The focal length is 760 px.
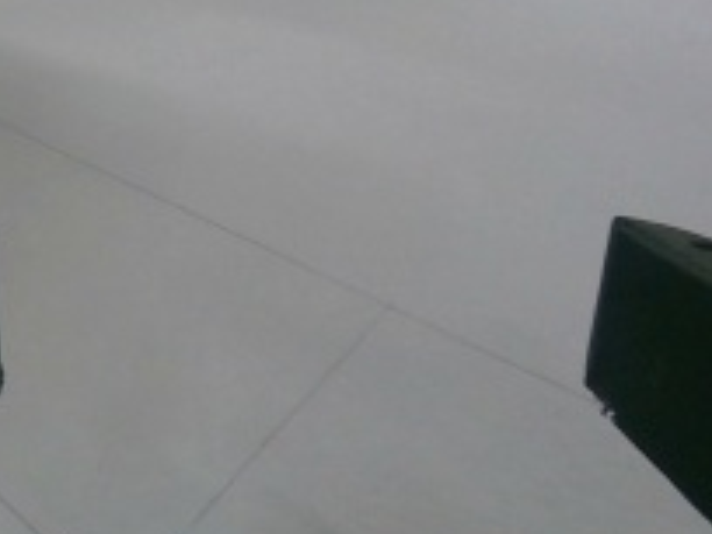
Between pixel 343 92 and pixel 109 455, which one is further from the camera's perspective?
pixel 343 92

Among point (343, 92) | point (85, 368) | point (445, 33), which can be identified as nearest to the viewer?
point (85, 368)

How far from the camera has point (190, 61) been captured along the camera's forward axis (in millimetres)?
287

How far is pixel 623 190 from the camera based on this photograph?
226 millimetres

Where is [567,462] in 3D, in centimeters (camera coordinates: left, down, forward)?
(-4.1, 3.8, 16.3)

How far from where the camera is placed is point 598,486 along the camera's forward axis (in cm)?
15.9

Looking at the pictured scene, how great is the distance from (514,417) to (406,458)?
0.084ft

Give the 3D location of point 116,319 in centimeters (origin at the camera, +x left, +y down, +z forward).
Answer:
(6.1, 1.4, 18.8)

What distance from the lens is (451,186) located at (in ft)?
0.748

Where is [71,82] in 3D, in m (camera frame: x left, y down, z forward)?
(0.109, -0.071, 0.276)

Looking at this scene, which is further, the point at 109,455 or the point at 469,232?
the point at 469,232

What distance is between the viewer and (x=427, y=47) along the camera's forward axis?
0.289 meters

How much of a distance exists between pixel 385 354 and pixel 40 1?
0.259 meters

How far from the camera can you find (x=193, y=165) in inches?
9.27

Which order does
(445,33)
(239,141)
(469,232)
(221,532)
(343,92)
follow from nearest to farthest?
(221,532), (469,232), (239,141), (343,92), (445,33)

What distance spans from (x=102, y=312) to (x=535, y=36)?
19.4 cm

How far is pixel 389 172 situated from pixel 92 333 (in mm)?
101

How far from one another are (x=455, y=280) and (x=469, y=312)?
0.011 metres

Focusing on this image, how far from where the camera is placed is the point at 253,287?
19.7 cm

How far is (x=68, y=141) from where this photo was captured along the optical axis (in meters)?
0.247

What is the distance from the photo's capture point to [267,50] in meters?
0.291

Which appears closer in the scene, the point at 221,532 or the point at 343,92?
the point at 221,532

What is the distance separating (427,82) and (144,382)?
0.501 ft
